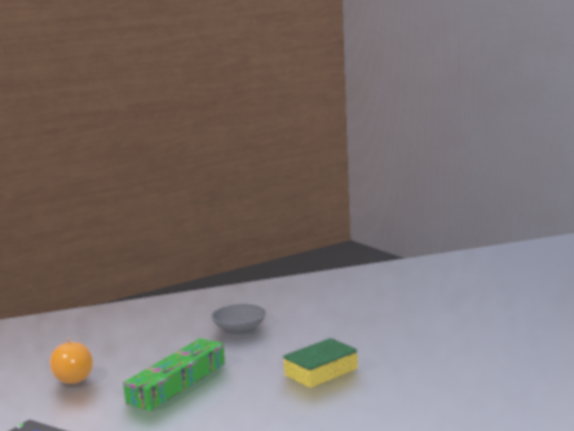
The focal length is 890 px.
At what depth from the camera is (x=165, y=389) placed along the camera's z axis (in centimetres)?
128.8

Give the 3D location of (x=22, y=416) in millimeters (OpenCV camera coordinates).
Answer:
(-384, 292, 1267)

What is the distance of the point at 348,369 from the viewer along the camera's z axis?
1.353 m

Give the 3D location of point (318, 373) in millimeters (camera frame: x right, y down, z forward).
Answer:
(47, 235, 1314)

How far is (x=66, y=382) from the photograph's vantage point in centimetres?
134.8

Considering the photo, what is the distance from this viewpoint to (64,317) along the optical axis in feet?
5.403

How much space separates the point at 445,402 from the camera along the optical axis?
4.090 ft

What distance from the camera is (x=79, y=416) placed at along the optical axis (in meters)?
1.258

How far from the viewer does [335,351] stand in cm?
135.1

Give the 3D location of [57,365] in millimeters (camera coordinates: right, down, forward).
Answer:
(-351, 229, 1338)

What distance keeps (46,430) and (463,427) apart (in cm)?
56.0

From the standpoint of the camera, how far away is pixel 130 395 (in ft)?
4.193

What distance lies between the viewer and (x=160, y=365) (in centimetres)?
132.7

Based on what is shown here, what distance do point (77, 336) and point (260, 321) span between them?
32.6cm
